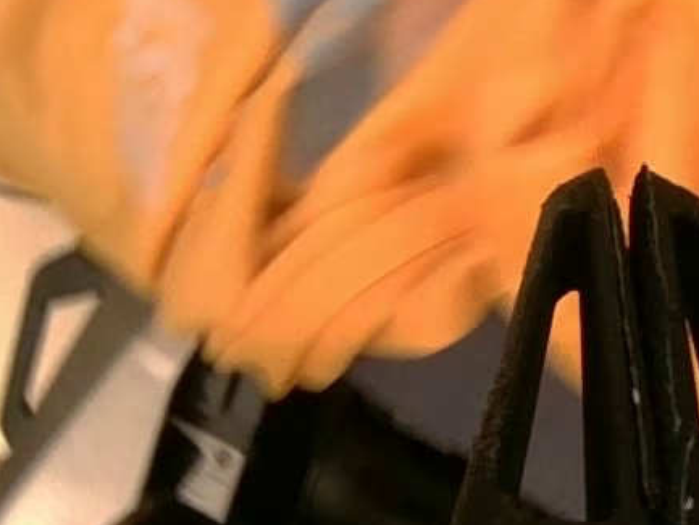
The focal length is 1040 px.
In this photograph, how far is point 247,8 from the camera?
0.216m

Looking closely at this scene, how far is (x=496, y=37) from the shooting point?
0.192m

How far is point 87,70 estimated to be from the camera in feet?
0.843

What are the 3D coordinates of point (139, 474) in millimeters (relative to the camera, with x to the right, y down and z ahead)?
(-144, 151, 780)

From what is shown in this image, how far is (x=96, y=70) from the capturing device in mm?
255

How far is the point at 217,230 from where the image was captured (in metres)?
0.243

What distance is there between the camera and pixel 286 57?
0.215 m

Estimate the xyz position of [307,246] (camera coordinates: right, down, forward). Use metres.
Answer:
(-0.008, -0.003, 0.233)

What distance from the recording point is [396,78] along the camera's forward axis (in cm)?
20.7

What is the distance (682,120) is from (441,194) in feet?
0.169

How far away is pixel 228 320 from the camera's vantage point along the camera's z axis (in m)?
0.252

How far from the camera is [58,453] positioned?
79.6 cm

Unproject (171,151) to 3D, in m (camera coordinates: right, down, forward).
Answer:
(-0.039, -0.025, 0.244)
